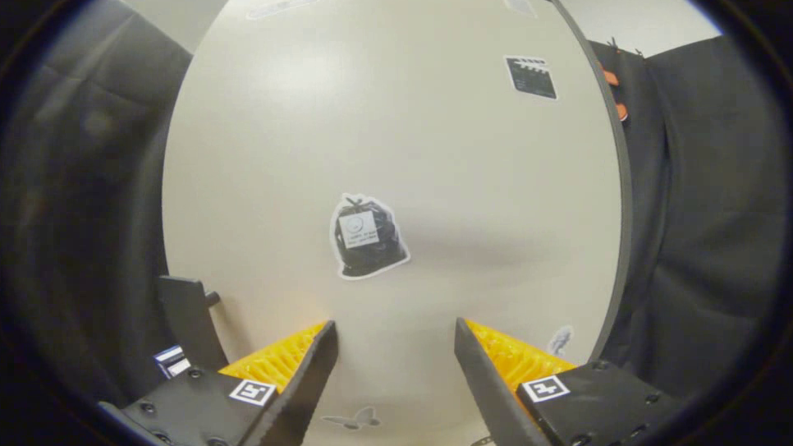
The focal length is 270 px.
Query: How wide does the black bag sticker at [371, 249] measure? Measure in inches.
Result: About 1.5 in
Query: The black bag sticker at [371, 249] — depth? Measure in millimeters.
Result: About 151 mm
